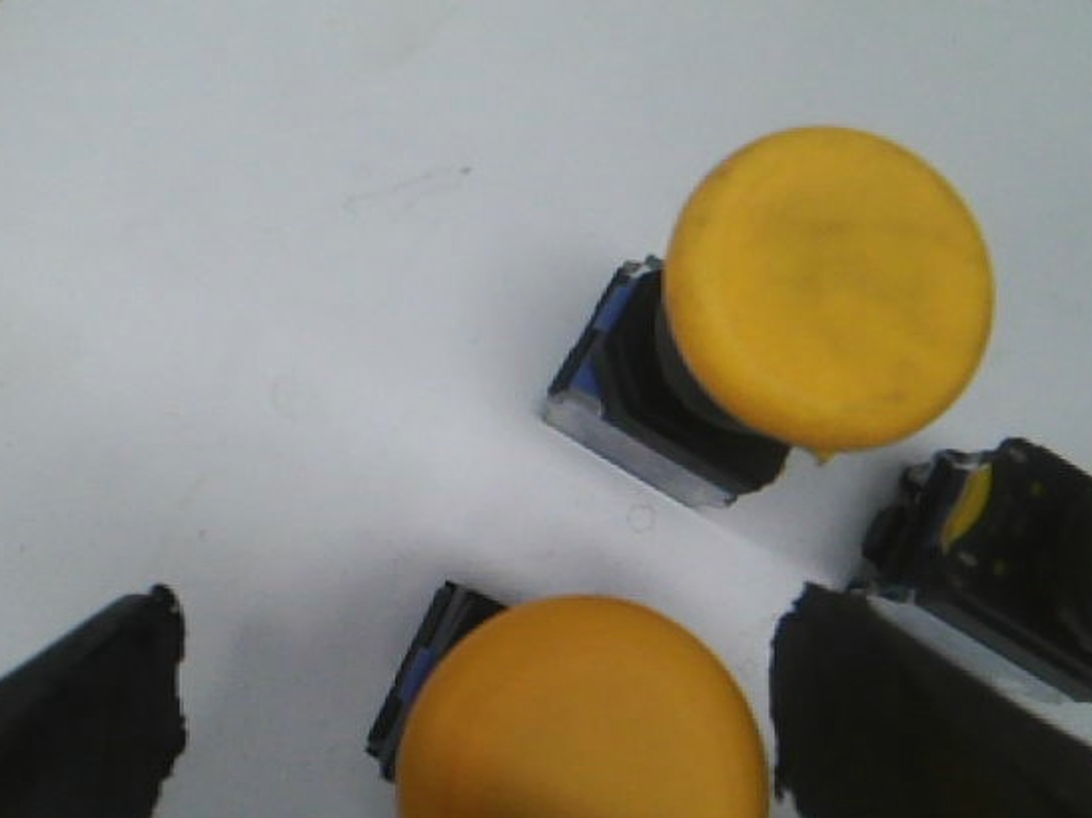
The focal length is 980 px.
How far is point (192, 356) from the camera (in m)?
0.175
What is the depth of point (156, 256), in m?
0.178
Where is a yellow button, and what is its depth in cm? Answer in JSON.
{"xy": [583, 769], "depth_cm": 9.9}
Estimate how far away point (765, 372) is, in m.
0.109
